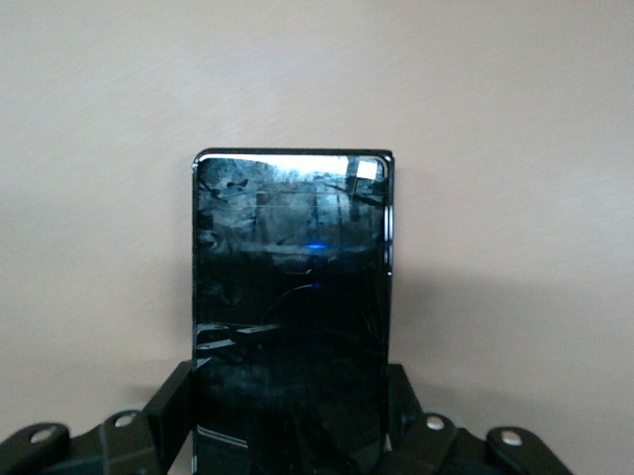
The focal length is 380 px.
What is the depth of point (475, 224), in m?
0.157
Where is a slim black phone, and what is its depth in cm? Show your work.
Pixel: (293, 223)
Endpoints: (193, 311), (388, 312)
Span in pixels = √((388 - 193)² + (312 - 311)²) = 195 px
True span ≈ 7.0 cm
Distance = focal length · true span / span in pixels = 380 · 7.0 / 195 = 13.6 cm
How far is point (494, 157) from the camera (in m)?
0.155
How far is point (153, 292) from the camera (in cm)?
15.4
